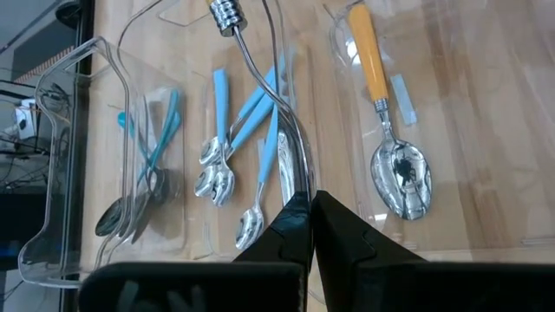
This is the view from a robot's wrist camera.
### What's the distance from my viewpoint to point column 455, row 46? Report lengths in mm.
approximately 221 millimetres

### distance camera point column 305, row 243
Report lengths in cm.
approximately 7 centimetres

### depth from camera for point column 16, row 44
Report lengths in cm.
approximately 327 centimetres

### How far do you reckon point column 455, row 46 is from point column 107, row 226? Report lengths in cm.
approximately 45 centimetres

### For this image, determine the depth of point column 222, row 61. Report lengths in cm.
approximately 35 centimetres

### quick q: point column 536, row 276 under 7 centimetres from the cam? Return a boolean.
true

